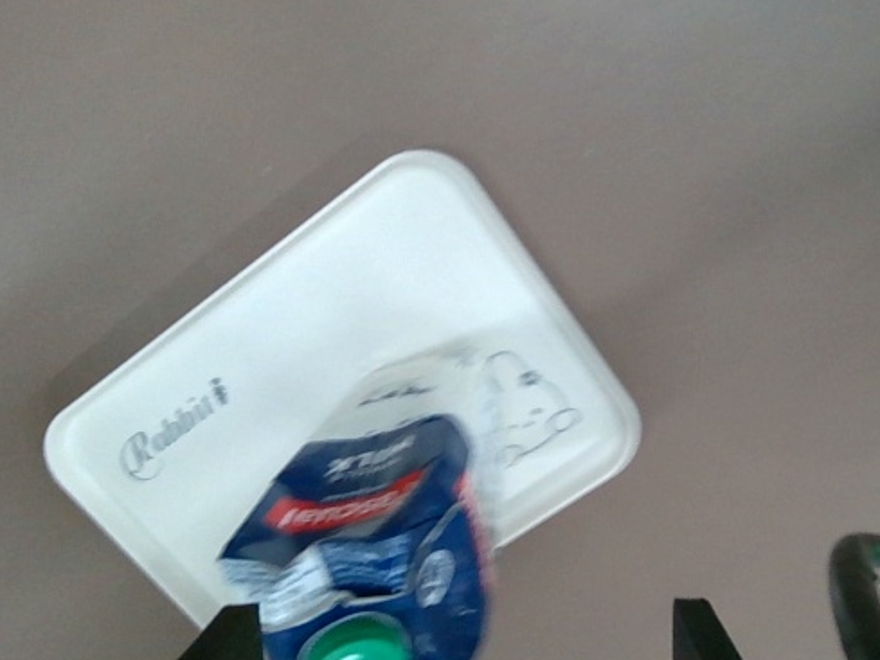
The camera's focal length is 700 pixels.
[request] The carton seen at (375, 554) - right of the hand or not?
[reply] nope
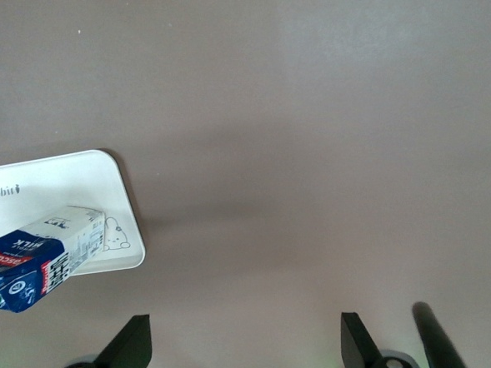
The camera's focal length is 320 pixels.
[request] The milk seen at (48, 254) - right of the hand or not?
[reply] nope
